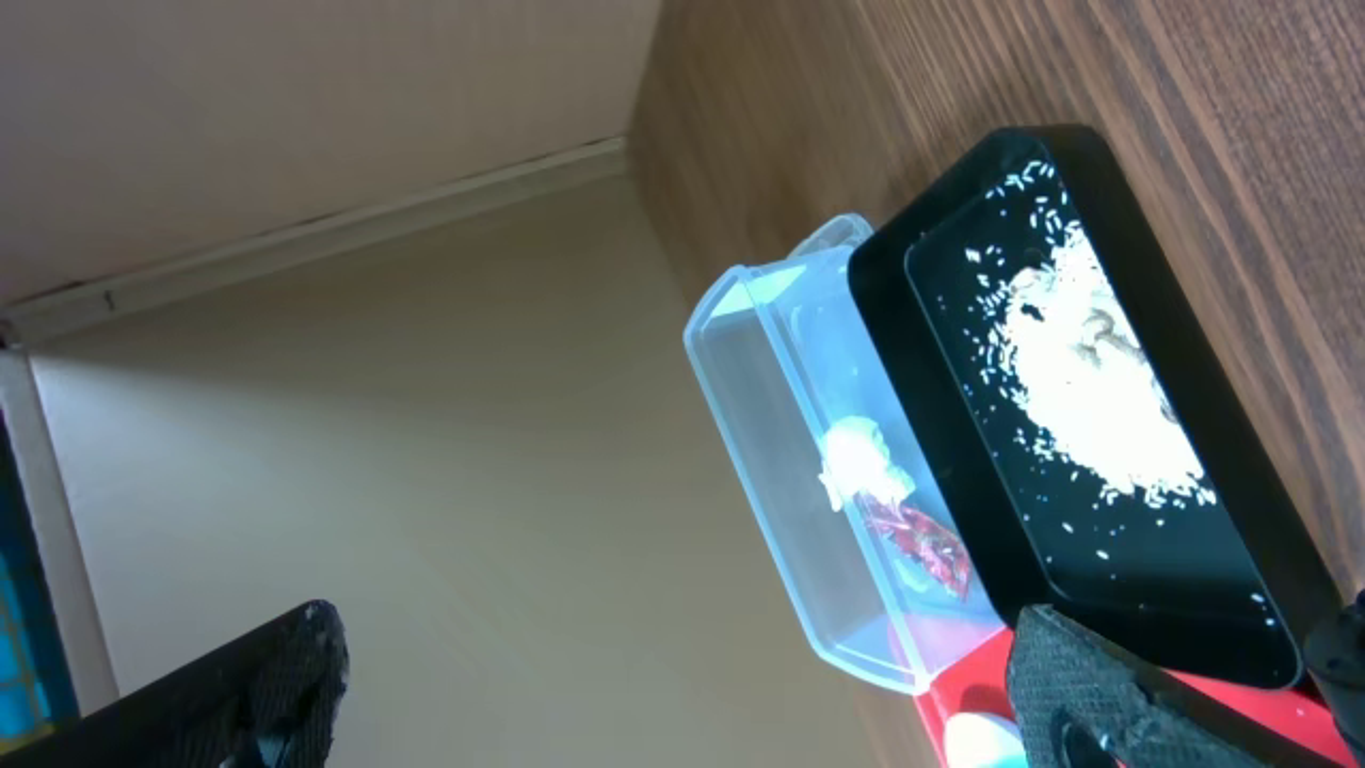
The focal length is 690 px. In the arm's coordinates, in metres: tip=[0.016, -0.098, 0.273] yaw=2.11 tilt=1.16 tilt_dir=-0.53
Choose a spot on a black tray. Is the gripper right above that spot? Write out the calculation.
Black tray: pixel (1182, 568)
Where the gripper would land: right of the picture
Error right in the picture ~ 0.008 m (measured in the arm's xy plane; from this camera angle, the point appears left of the landing spot)
Error up in the picture ~ -0.236 m
Picture right, in the arm's axes = (cos(yaw), sin(yaw)) = (cos(2.11), sin(2.11)) = (-0.513, 0.858)
Picture up, in the arm's axes = (-sin(yaw), cos(yaw)) = (-0.858, -0.513)
Move = error right * picture right + error up * picture up = 0.008 * (-0.513, 0.858) + (-0.236) * (-0.858, -0.513) = (0.198, 0.128) m
Goal = tip + move = (0.016, -0.098) + (0.198, 0.128) = (0.214, 0.030) m
Length of the move = sqrt(0.198**2 + 0.128**2) = 0.236 m
Lined up (within 0.02 m)? 0.236 >= 0.02, so no
